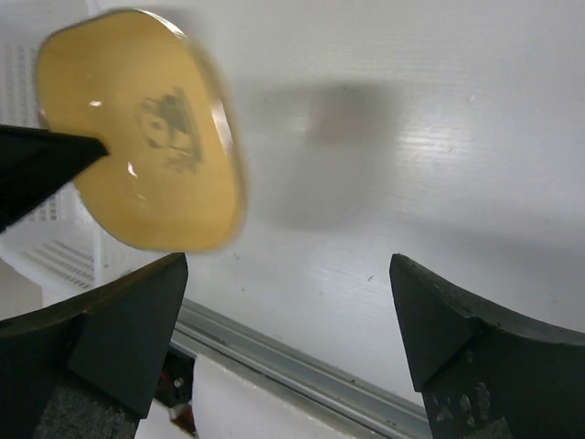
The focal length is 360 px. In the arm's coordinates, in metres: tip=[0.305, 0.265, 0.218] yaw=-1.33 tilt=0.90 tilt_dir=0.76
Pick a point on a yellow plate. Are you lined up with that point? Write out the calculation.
Yellow plate: at (122, 80)
Where the gripper would land if lowered vertically: (414, 216)
Gap right in the image ≈ -0.137 m
Gap up in the image ≈ 0.095 m
Image right, in the arm's axes = (cos(yaw), sin(yaw)) = (cos(-1.33), sin(-1.33)) = (0.238, -0.971)
Image up, in the arm's axes = (-sin(yaw), cos(yaw)) = (0.971, 0.238)
Move = gap right × image right + gap up × image up = -0.137 × (0.238, -0.971) + 0.095 × (0.971, 0.238) = (0.060, 0.156) m
New position = tip + move = (0.305, 0.265) + (0.060, 0.156) = (0.365, 0.421) m
Length of the move = √(0.060² + 0.156²) = 0.167 m
Lined up (within 0.02 m)? 0.167 ≥ 0.02, so no
